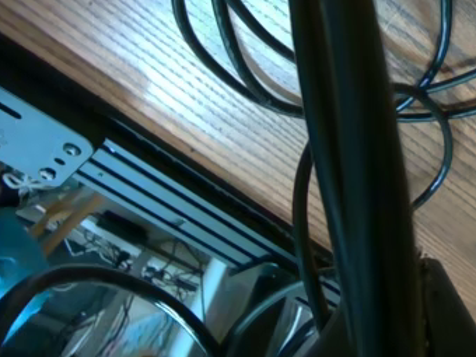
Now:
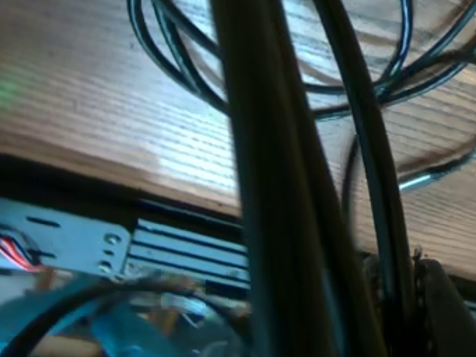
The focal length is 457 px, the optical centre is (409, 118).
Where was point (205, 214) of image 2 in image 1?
[172, 155]
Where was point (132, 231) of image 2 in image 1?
[95, 149]
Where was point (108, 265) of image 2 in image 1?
[52, 174]
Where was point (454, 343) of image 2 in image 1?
on the gripper
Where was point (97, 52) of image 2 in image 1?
out of view
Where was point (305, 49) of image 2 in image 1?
hidden
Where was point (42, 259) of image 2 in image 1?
out of view
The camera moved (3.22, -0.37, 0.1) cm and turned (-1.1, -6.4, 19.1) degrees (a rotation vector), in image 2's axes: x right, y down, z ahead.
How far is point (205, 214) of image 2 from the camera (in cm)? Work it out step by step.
In image 1: (172, 155)
Lens distortion: small
With the camera's turn undone = (172, 155) rotated by (1.1, 6.4, -19.1) degrees = (255, 208)
Disparity in x = 255 - 205 = 50 px
Pixels from centre = 255 - 409 = -154 px
Depth = (focal length · move right - pixels from centre · move ahead) / disparity = (457 · 3.22 - (-154) · 0.1) / 50 = (1471.54 - (-15.4)) / 50 = 1486.94 / 50 = 29.7 cm
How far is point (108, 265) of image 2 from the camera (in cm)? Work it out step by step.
In image 1: (52, 174)
Lens distortion: too large to triangulate
Depth ≈ 28.7 cm
